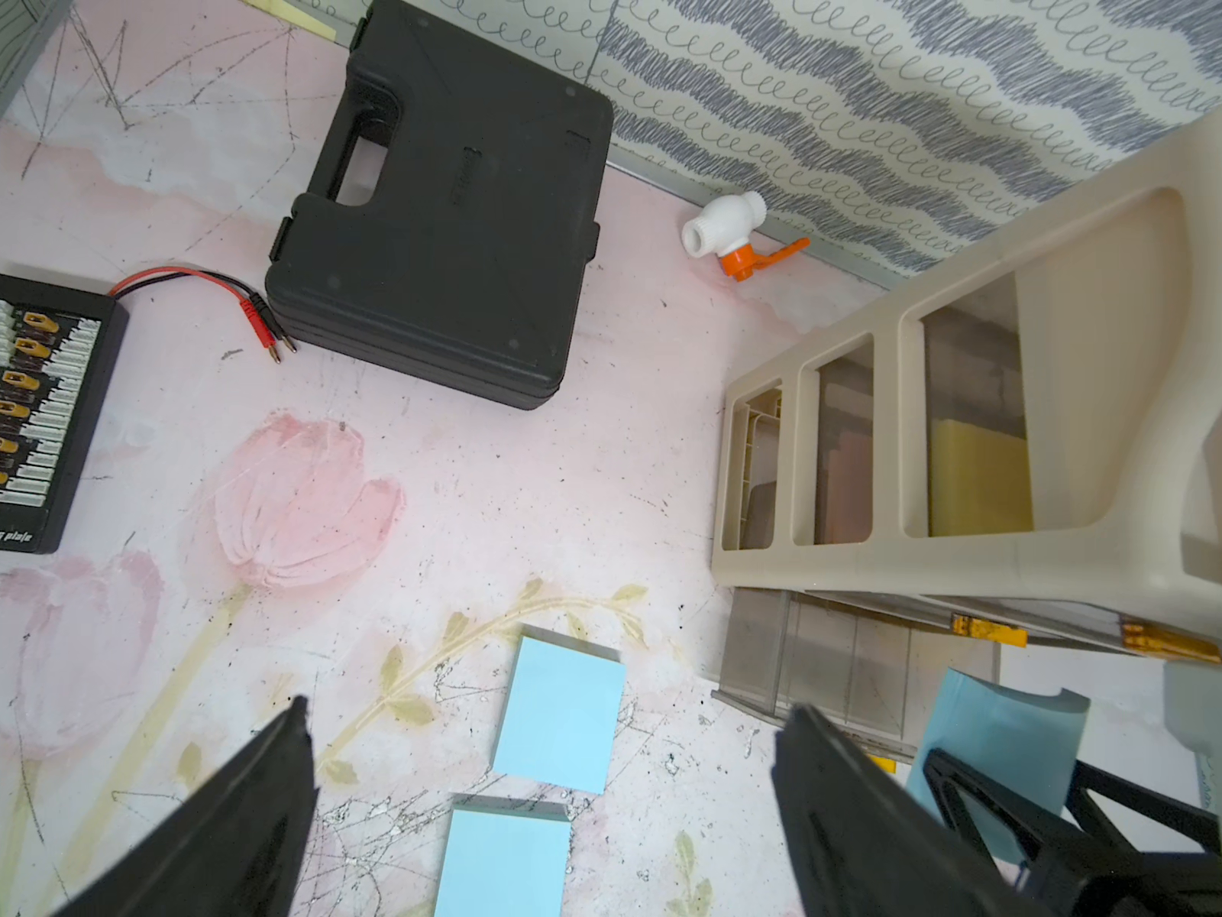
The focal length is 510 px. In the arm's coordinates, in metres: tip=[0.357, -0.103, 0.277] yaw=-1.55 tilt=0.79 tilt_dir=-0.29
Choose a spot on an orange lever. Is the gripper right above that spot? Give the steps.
Orange lever: pixel (741, 264)
Where the gripper would land: (431, 642)
Error right in the picture ≈ 0.248 m
Error up in the picture ≈ 0.288 m
Picture right, in the arm's axes = (cos(yaw), sin(yaw)) = (cos(-1.55), sin(-1.55)) = (0.021, -1.000)
Picture up, in the arm's axes = (-sin(yaw), cos(yaw)) = (1.000, 0.021)
Move = error right · picture right + error up · picture up = 0.248 · (0.021, -1.000) + 0.288 · (1.000, 0.021) = (0.293, -0.242) m
Goal = tip + move = (0.357, -0.103) + (0.293, -0.242) = (0.650, -0.345) m
Distance to move = √(0.293² + (-0.242)²) = 0.380 m
Lined up (within 0.02 m)? 0.380 ≥ 0.02, so no
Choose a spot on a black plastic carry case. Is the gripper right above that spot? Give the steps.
Black plastic carry case: pixel (450, 207)
Where the gripper would land: (431, 642)
Error right in the picture ≈ -0.007 m (measured in the arm's xy plane; from this camera angle, the point appears right of the landing spot)
Error up in the picture ≈ 0.252 m
Picture right, in the arm's axes = (cos(yaw), sin(yaw)) = (cos(-1.55), sin(-1.55)) = (0.021, -1.000)
Picture up, in the arm's axes = (-sin(yaw), cos(yaw)) = (1.000, 0.021)
Move = error right · picture right + error up · picture up = -0.007 · (0.021, -1.000) + 0.252 · (1.000, 0.021) = (0.252, 0.012) m
Goal = tip + move = (0.357, -0.103) + (0.252, 0.012) = (0.609, -0.091) m
Distance to move = √(0.252² + 0.012²) = 0.252 m
Lined up (within 0.02 m)? 0.252 ≥ 0.02, so no
